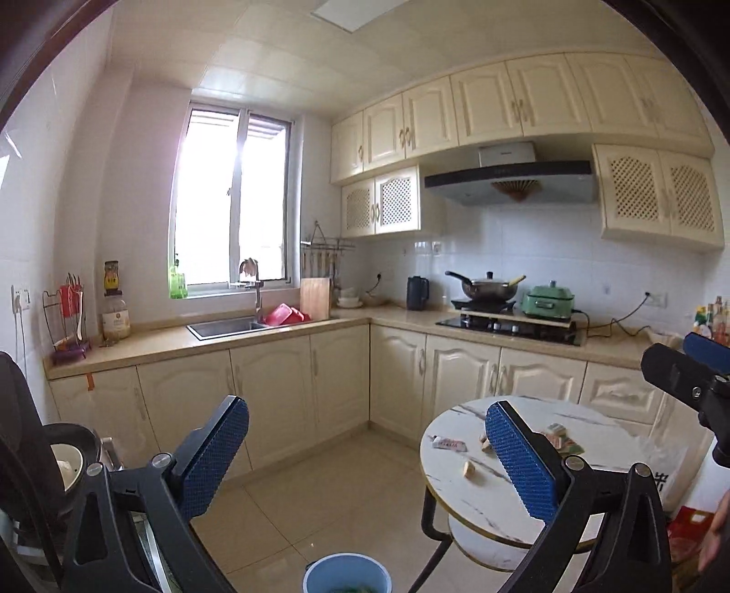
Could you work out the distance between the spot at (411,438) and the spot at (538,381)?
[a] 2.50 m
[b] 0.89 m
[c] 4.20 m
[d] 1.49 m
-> [b] 0.89 m
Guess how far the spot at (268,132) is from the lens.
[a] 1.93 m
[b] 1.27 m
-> [a] 1.93 m
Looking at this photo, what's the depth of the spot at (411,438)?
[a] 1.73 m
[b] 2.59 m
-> [a] 1.73 m
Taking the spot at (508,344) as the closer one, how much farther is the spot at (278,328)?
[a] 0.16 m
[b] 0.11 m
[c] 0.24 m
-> [c] 0.24 m
